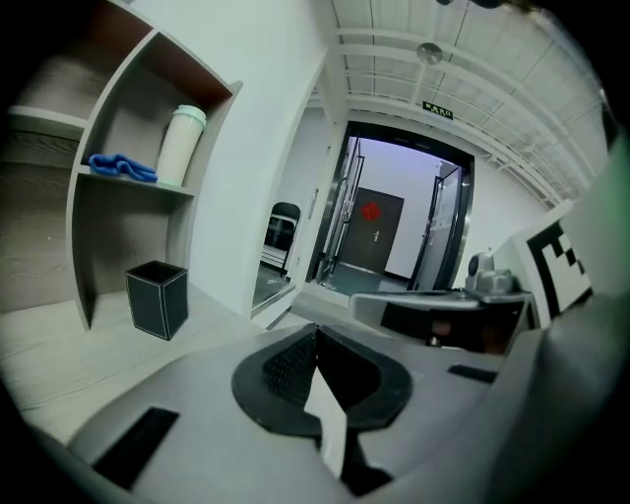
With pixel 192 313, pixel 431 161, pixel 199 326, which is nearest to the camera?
pixel 199 326

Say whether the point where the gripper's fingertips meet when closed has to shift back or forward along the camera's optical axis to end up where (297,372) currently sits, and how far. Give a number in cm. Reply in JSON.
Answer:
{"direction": "back", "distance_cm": 3.4}

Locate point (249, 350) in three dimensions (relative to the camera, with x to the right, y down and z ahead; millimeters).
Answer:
(-31, 48, 61)

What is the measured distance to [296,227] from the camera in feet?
6.213

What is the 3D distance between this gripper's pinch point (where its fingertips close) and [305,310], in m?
1.657

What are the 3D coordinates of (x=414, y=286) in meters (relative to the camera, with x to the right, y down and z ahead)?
(1.734, 0.595, 2.203)

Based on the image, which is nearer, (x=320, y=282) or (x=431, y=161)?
(x=320, y=282)

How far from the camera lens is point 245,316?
83.6 centimetres

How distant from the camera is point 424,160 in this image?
3.124 meters

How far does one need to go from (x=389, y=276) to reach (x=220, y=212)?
425.8cm

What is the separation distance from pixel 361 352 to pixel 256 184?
2.367 feet

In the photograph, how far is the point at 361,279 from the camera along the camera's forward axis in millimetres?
3346

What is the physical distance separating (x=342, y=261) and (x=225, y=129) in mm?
4066

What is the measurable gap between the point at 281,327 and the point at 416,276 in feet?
7.423

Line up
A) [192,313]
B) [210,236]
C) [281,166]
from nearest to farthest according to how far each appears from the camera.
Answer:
[192,313], [210,236], [281,166]

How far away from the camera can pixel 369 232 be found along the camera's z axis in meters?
3.957

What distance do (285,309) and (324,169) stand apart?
1618 mm

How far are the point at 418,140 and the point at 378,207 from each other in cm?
236.9

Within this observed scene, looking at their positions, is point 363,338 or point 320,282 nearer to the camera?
point 363,338

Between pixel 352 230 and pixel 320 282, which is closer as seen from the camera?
pixel 320 282

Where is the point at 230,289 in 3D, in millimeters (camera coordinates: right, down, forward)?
(-400, 185, 658)

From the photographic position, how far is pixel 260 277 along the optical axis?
1717 millimetres

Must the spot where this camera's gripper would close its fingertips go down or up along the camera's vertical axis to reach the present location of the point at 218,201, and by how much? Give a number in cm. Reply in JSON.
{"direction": "up", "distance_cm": 23.6}

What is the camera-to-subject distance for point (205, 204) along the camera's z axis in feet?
1.379

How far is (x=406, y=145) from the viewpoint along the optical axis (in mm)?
1632

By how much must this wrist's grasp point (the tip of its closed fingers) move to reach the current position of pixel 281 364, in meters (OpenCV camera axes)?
(-0.024, 0.003, -0.047)

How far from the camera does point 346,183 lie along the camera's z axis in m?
2.040
